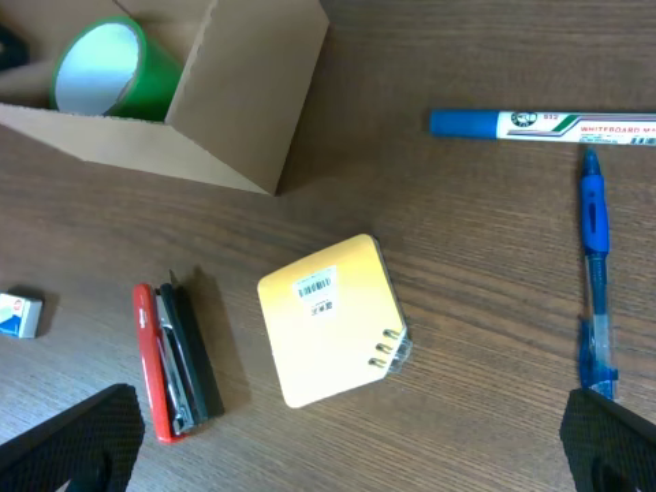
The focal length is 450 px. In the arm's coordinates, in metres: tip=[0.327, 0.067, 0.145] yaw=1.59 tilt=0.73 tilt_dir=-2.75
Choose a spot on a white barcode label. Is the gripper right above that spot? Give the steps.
White barcode label: pixel (317, 286)
Where the gripper would land: (446, 377)
Error right in the picture ≈ -0.069 m
Error up in the picture ≈ 0.049 m
Picture right, in the arm's axes = (cos(yaw), sin(yaw)) = (cos(1.59), sin(1.59)) = (-0.019, 1.000)
Picture up, in the arm's axes = (-sin(yaw), cos(yaw)) = (-1.000, -0.019)
Move = error right × picture right + error up × picture up = -0.069 × (-0.019, 1.000) + 0.049 × (-1.000, -0.019) = (-0.048, -0.070) m
Target = tip + move = (0.327, 0.067) + (-0.048, -0.070) = (0.279, -0.003) m
Distance to move = √((-0.048)² + (-0.070)²) = 0.085 m
Lined up (within 0.02 m)? 0.085 ≥ 0.02, so no
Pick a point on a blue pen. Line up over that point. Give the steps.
Blue pen: pixel (599, 375)
Where the gripper would land: (446, 377)
Error right in the picture ≈ 0.073 m
Error up in the picture ≈ 0.002 m
Picture right, in the arm's axes = (cos(yaw), sin(yaw)) = (cos(1.59), sin(1.59)) = (-0.019, 1.000)
Picture up, in the arm's axes = (-sin(yaw), cos(yaw)) = (-1.000, -0.019)
Move = error right × picture right + error up × picture up = 0.073 × (-0.019, 1.000) + 0.002 × (-1.000, -0.019) = (-0.003, 0.073) m
Target = tip + move = (0.327, 0.067) + (-0.003, 0.073) = (0.324, 0.140) m
Distance to move = √((-0.003)² + 0.073²) = 0.073 m
Lined up before the move (within 0.02 m)? 0.073 ≥ 0.02, so no
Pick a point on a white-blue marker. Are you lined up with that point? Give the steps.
White-blue marker: pixel (621, 129)
Where the gripper would land: (446, 377)
Error right in the picture ≈ 0.096 m
Error up in the picture ≈ 0.122 m
Picture right, in the arm's axes = (cos(yaw), sin(yaw)) = (cos(1.59), sin(1.59)) = (-0.019, 1.000)
Picture up, in the arm's axes = (-sin(yaw), cos(yaw)) = (-1.000, -0.019)
Move = error right × picture right + error up × picture up = 0.096 × (-0.019, 1.000) + 0.122 × (-1.000, -0.019) = (-0.124, 0.094) m
Target = tip + move = (0.327, 0.067) + (-0.124, 0.094) = (0.203, 0.161) m
Distance to move = √((-0.124)² + 0.094²) = 0.156 m
Lined up (within 0.02 m)? 0.156 ≥ 0.02, so no
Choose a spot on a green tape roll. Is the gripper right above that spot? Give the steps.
Green tape roll: pixel (116, 73)
Where the gripper would land: (446, 377)
Error right in the picture ≈ -0.231 m
Error up in the picture ≈ 0.216 m
Picture right, in the arm's axes = (cos(yaw), sin(yaw)) = (cos(1.59), sin(1.59)) = (-0.019, 1.000)
Picture up, in the arm's axes = (-sin(yaw), cos(yaw)) = (-1.000, -0.019)
Move = error right × picture right + error up × picture up = -0.231 × (-0.019, 1.000) + 0.216 × (-1.000, -0.019) = (-0.212, -0.235) m
Target = tip + move = (0.327, 0.067) + (-0.212, -0.235) = (0.115, -0.168) m
Distance to move = √((-0.212)² + (-0.235)²) = 0.316 m
Lined up (within 0.02 m)? 0.316 ≥ 0.02, so no
